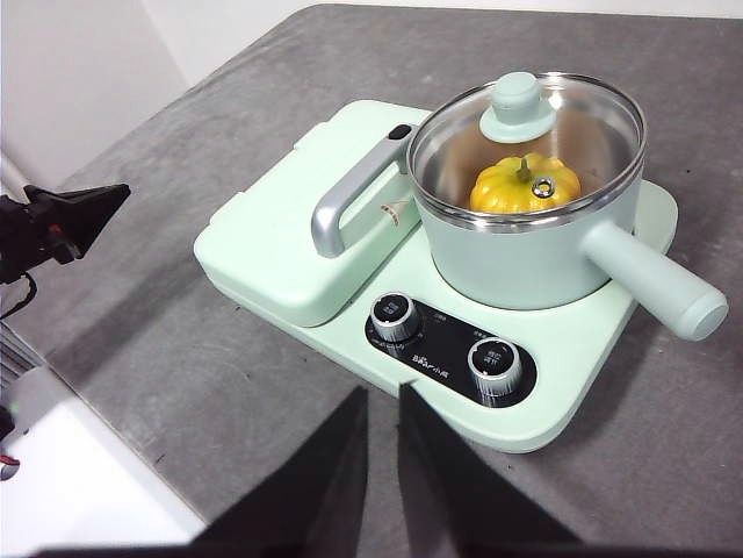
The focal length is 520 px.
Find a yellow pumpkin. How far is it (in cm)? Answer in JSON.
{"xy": [529, 183], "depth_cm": 36.0}
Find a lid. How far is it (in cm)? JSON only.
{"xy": [574, 119], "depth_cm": 37.7}
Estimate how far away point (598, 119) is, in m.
0.368
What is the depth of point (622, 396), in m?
0.373
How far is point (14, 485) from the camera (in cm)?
45.9
